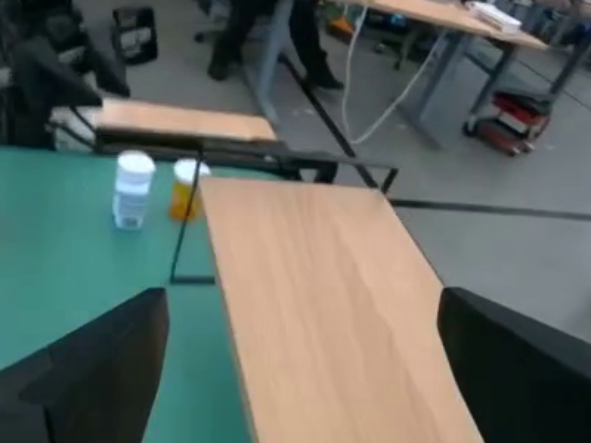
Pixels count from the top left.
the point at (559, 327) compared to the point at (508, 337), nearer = point at (508, 337)
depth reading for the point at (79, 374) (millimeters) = 64
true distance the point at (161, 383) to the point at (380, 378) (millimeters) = 208
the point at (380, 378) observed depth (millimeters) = 321
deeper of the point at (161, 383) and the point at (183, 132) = point at (183, 132)
